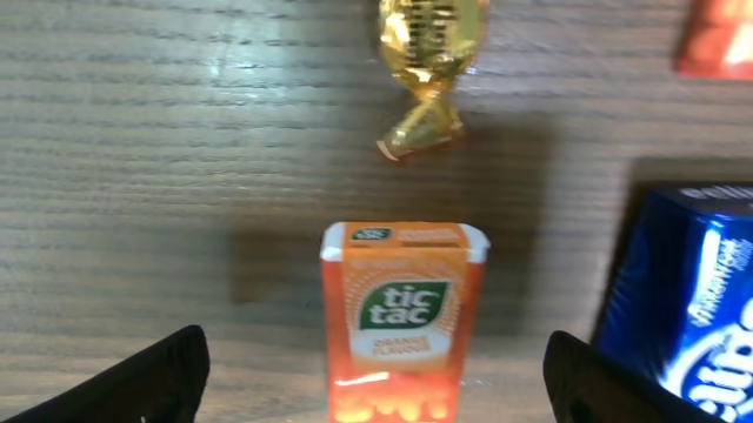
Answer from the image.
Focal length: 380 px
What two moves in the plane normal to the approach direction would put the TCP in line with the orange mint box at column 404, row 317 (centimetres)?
right: 0.8 cm, up: 1.0 cm
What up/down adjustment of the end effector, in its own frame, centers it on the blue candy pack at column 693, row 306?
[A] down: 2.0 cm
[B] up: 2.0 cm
B
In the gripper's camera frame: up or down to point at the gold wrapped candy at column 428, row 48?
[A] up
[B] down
A
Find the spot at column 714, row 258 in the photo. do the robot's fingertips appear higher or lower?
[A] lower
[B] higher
A
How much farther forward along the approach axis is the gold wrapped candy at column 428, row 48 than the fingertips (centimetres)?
0.9 cm
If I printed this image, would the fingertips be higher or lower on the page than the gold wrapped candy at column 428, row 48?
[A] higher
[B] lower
B
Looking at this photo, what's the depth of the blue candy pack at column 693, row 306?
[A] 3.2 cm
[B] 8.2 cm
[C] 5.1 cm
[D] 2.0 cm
B
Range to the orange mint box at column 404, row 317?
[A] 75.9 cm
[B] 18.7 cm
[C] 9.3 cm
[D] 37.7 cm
C
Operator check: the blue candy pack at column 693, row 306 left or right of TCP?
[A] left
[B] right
B
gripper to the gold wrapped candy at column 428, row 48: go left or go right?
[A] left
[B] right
B
